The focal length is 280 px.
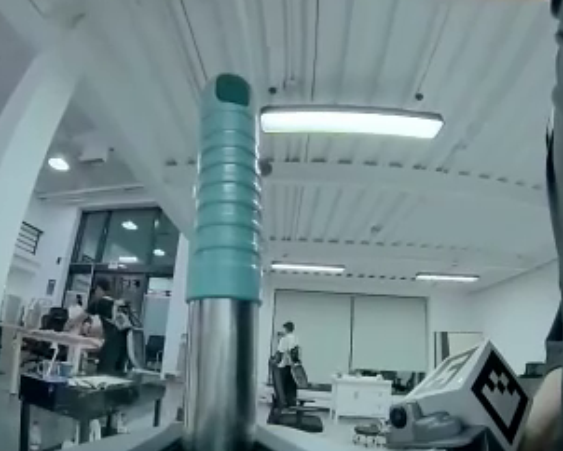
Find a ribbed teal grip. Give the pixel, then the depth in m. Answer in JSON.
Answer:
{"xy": [226, 194], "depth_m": 0.092}

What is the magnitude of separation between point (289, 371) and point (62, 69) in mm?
5374

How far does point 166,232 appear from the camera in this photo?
6509 mm

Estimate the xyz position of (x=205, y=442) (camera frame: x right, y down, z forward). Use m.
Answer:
(-0.019, 0.061, 0.062)

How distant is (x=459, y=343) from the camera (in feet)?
17.084

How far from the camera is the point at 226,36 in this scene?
1584 millimetres

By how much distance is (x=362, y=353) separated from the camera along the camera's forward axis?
219.58 inches

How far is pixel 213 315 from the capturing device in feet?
0.247

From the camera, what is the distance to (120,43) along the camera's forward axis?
150.8 centimetres

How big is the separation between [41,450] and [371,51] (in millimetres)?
3088

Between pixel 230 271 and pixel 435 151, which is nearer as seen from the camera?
pixel 230 271

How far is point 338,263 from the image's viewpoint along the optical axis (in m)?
4.504

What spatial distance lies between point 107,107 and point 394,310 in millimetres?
6184

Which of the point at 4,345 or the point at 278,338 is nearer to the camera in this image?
the point at 4,345

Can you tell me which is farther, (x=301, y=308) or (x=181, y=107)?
(x=301, y=308)

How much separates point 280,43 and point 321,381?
18.700ft

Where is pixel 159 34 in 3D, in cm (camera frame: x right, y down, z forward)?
(-66.0, -120.3, 151.4)

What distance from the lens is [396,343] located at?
5659 mm
